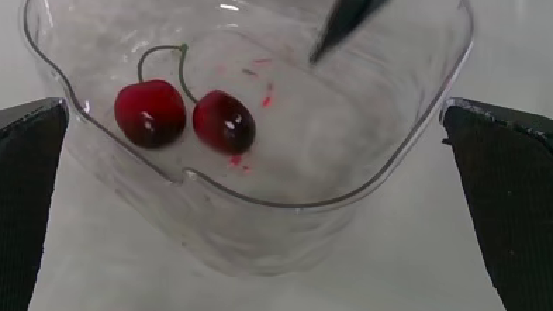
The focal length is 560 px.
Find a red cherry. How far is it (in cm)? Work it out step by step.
Location: (224, 124)
Edges: (200, 100), (248, 148)
Apparent size = √((248 − 200)² + (148 − 100)²) = 68 px
True size ≈ 3.0 cm
Depth = focal length × true size / apparent size = 560 × 3.0 / 68 = 24.7 cm
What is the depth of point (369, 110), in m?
0.272
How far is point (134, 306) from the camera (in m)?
0.207
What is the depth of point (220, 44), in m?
0.297
